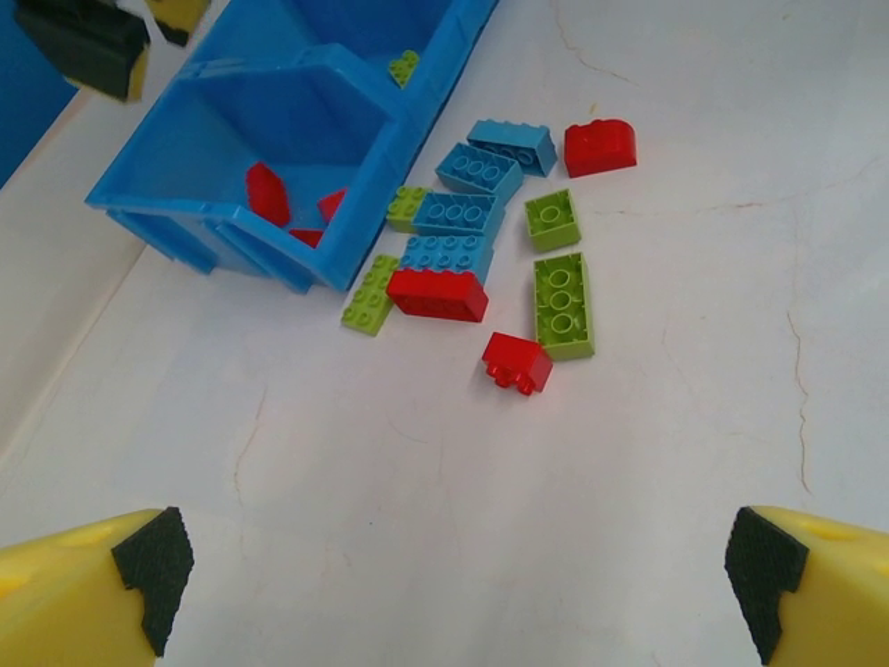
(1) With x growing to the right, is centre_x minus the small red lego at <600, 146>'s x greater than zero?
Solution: no
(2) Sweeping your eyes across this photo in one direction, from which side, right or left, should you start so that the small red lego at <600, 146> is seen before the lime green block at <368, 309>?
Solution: right
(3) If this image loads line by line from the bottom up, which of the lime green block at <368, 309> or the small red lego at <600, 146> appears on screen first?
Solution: the lime green block
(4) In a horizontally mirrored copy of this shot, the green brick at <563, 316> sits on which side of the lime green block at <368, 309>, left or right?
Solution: left
